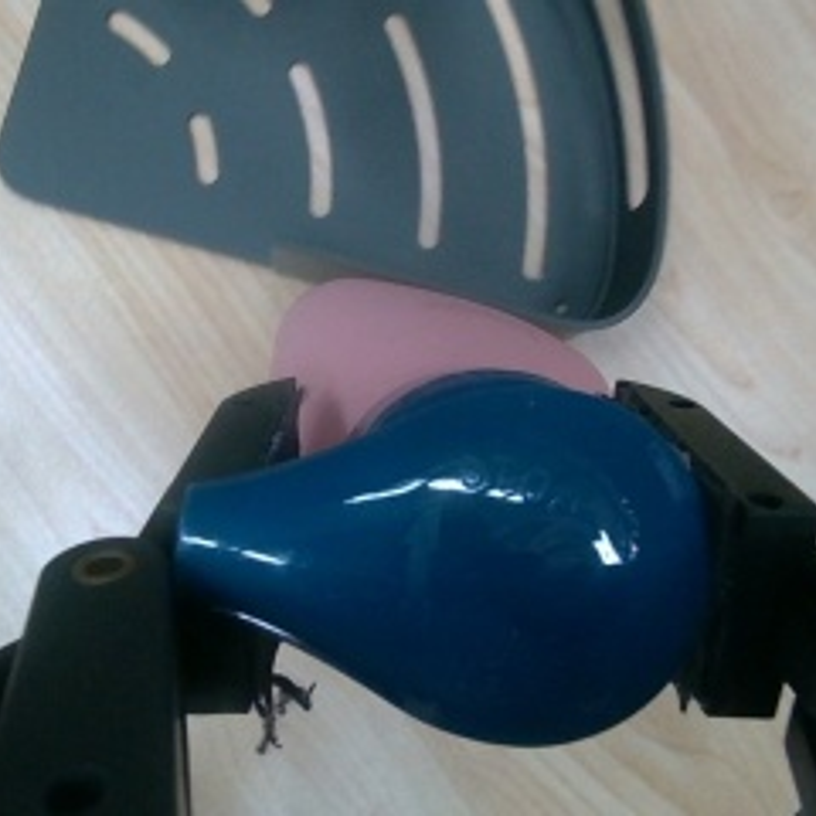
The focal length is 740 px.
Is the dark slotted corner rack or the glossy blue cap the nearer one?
glossy blue cap

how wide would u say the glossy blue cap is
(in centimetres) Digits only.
3.7

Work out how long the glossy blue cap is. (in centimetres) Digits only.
5.3

